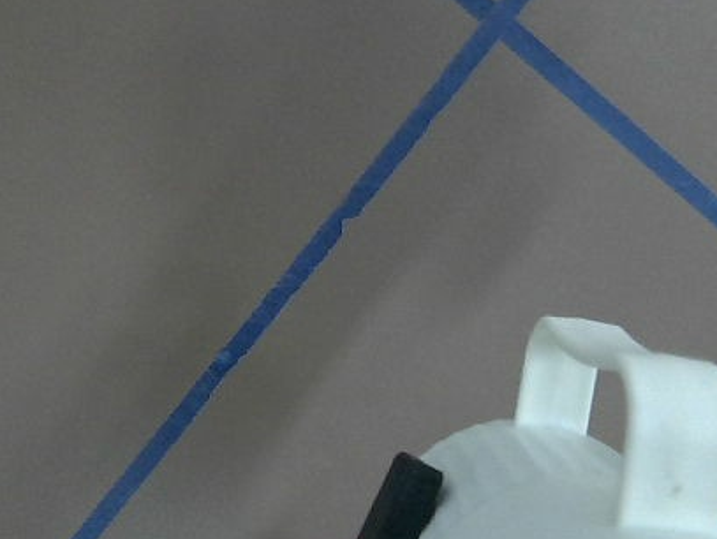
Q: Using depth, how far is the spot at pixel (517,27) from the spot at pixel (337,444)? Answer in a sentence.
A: Measured in 3D, the distance from the spot at pixel (517,27) to the spot at pixel (337,444) is 197 millimeters.
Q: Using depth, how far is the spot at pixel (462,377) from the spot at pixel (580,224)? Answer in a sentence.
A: Measured in 3D, the distance from the spot at pixel (462,377) to the spot at pixel (580,224) is 85 millimeters.
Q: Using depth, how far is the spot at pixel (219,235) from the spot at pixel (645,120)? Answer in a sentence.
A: Measured in 3D, the distance from the spot at pixel (219,235) to the spot at pixel (645,120) is 186 millimeters.
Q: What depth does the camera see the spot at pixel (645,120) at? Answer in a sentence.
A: The camera sees the spot at pixel (645,120) at a depth of 351 millimeters.
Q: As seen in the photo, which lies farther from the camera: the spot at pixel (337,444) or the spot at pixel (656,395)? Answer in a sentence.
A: Of the spot at pixel (337,444) and the spot at pixel (656,395), the more remote from the camera is the spot at pixel (337,444).
